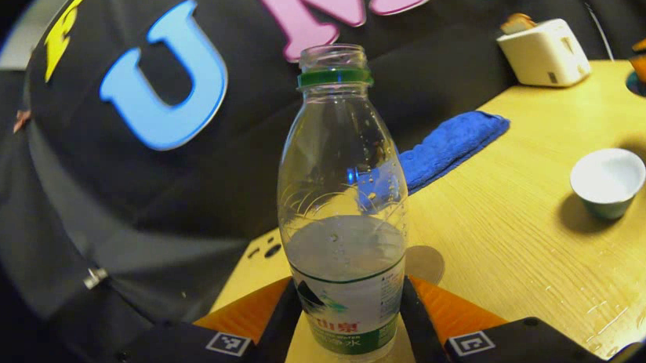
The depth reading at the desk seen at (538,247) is 0.18 m.
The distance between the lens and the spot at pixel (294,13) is 0.37 m.
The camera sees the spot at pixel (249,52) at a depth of 0.41 m.
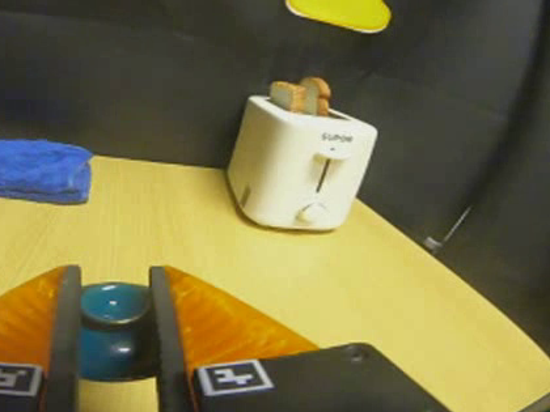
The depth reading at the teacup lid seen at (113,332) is 0.11 m.
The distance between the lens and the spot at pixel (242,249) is 0.42 m.
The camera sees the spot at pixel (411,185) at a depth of 0.78 m.
